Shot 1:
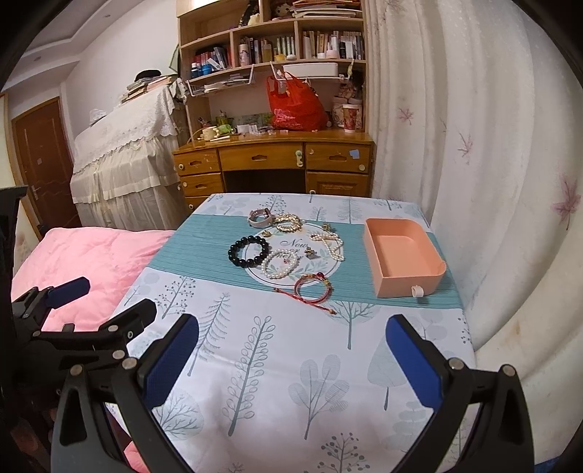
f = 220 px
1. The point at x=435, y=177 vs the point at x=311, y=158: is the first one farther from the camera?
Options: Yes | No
No
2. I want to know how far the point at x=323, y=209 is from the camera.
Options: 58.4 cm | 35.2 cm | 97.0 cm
58.4 cm
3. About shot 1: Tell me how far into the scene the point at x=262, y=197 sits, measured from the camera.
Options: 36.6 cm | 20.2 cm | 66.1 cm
66.1 cm
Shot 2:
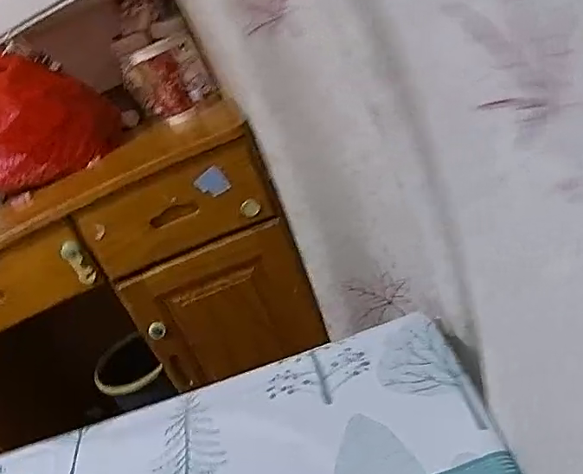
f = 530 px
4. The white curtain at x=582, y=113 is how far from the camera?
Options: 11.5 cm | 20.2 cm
11.5 cm
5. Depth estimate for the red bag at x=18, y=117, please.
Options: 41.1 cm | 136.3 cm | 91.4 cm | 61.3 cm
91.4 cm
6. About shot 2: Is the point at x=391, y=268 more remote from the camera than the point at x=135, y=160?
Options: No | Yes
No
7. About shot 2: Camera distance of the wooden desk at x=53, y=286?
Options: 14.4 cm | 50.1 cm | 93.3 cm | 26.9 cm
93.3 cm
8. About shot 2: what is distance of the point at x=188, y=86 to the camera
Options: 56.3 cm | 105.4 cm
105.4 cm
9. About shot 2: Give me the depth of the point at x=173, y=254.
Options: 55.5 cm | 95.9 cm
95.9 cm
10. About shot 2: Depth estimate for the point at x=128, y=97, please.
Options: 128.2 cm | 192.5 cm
128.2 cm
